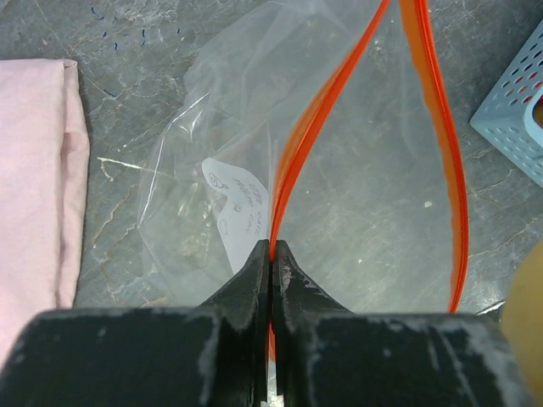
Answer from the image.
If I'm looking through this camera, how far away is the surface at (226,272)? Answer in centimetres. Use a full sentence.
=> The depth of the surface at (226,272) is 34.3 centimeters.
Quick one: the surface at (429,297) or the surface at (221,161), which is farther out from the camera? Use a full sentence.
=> Of the surface at (221,161) and the surface at (429,297), the more distant from the viewpoint is the surface at (429,297).
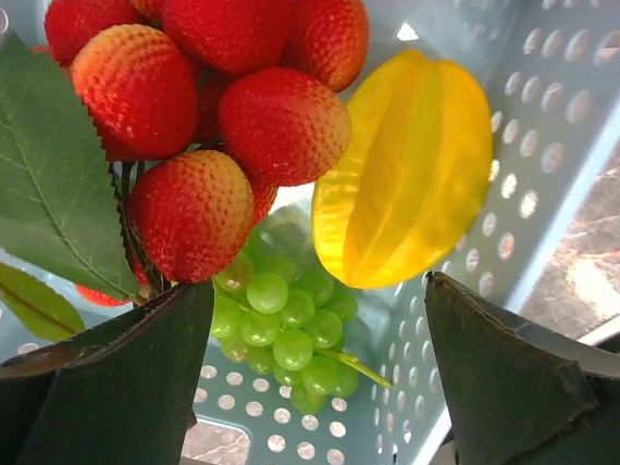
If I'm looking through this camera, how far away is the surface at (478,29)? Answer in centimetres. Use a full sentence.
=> The depth of the surface at (478,29) is 16.3 centimeters.
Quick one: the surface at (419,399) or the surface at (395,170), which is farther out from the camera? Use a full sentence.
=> Of the surface at (395,170) and the surface at (419,399), the more distant from the viewpoint is the surface at (419,399).
